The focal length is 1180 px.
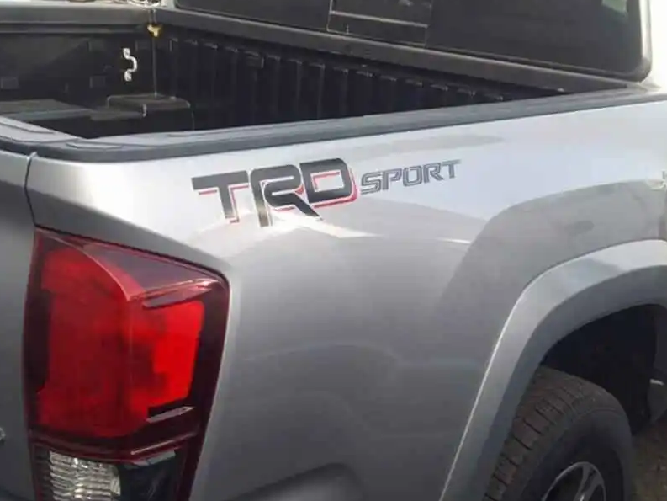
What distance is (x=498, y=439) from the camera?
222cm

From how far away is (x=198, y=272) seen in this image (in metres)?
1.64

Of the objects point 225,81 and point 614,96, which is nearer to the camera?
point 614,96

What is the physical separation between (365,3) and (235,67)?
54 centimetres

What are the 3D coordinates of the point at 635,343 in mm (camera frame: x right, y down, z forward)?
(769, 237, 2991)

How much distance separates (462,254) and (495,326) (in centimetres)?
17

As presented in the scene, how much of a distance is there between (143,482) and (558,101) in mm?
1301

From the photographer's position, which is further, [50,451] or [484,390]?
[484,390]

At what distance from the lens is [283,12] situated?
3.75 metres

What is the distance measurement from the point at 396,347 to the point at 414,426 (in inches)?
6.3

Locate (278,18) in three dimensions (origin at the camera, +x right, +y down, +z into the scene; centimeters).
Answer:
(-17, -73, 376)

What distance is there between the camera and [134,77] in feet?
13.3

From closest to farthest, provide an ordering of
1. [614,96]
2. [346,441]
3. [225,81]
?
[346,441] → [614,96] → [225,81]

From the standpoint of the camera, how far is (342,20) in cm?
358

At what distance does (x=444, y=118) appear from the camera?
2.16 metres

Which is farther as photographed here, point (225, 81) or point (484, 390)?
point (225, 81)

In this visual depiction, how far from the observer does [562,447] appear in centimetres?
243

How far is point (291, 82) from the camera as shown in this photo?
3.61 metres

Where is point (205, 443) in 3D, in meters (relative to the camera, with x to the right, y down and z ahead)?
(-0.18, 0.28, 1.69)

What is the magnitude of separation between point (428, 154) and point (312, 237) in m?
0.36

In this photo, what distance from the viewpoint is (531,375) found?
2.29 m

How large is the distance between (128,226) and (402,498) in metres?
0.77

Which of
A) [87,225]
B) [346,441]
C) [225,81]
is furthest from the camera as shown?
[225,81]
